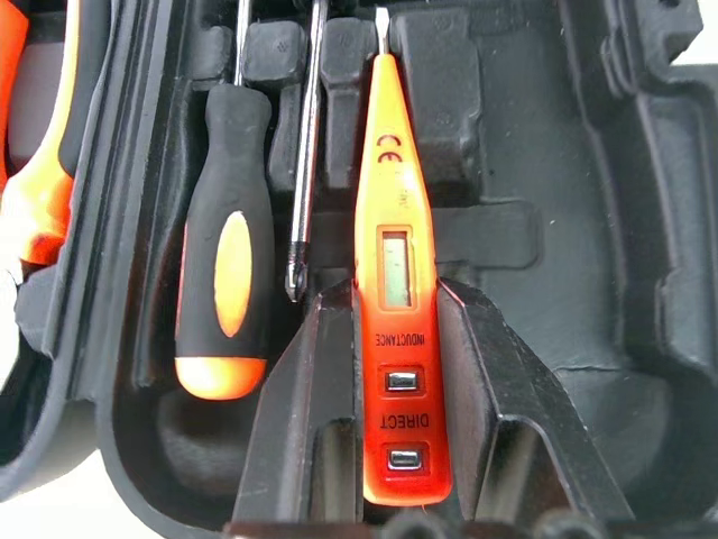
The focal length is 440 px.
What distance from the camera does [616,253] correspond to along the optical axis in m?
0.114

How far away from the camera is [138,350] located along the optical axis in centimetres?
10.9

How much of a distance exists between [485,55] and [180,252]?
0.105m

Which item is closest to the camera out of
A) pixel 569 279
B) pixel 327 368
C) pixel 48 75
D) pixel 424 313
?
pixel 327 368

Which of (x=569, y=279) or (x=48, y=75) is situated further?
(x=48, y=75)

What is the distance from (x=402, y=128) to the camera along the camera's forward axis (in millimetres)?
107

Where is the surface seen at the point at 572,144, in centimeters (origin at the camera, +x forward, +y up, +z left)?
(12.3, 3.6, -5.9)

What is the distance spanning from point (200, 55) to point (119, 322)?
8.0 cm

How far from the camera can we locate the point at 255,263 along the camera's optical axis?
0.110 metres

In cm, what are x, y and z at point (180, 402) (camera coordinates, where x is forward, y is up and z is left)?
(11.3, -3.3, 4.6)

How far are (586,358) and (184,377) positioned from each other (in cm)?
9.8

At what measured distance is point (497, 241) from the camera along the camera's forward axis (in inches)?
4.66

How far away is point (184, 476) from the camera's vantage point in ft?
0.342

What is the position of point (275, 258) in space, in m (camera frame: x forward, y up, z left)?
(0.116, 0.003, 0.022)

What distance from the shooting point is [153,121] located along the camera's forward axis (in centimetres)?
11.8

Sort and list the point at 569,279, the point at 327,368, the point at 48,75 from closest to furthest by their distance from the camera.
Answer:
the point at 327,368, the point at 569,279, the point at 48,75

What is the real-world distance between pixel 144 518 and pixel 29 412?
4.4 cm

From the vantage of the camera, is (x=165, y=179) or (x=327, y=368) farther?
(x=165, y=179)

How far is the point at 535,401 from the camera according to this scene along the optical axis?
62 mm

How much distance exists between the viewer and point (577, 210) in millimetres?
118

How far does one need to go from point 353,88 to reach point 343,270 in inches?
1.94

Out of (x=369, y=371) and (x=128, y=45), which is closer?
(x=369, y=371)

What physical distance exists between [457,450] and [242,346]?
0.055 m
